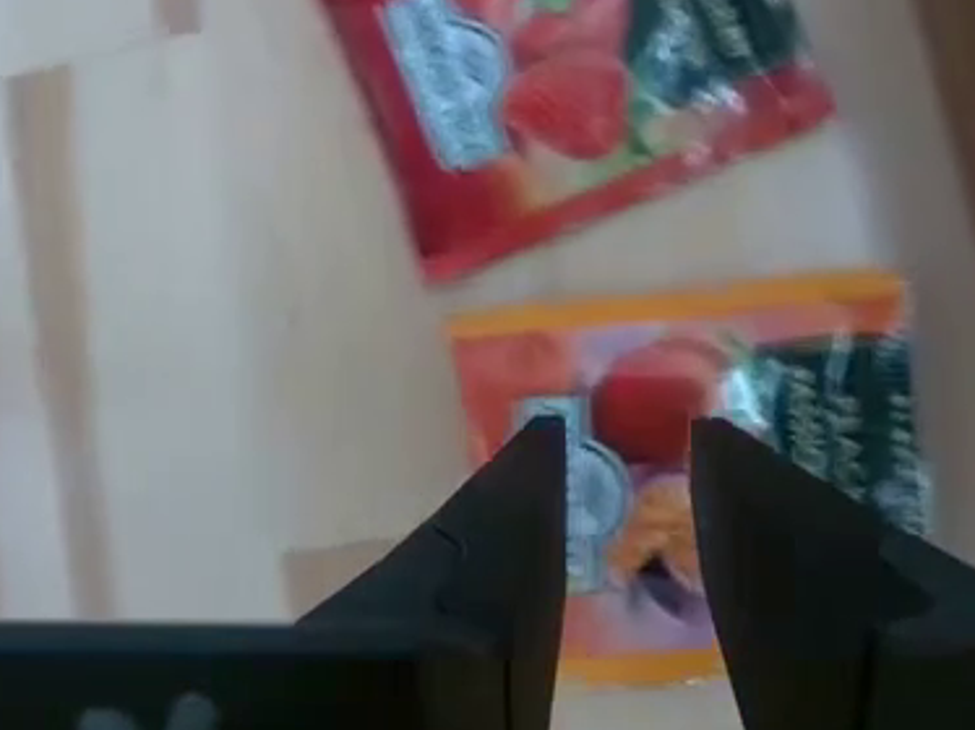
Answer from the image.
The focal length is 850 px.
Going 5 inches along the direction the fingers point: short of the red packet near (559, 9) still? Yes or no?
no

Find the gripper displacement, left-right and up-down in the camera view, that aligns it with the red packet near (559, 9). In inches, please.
0.3 inches left, then 2.0 inches up

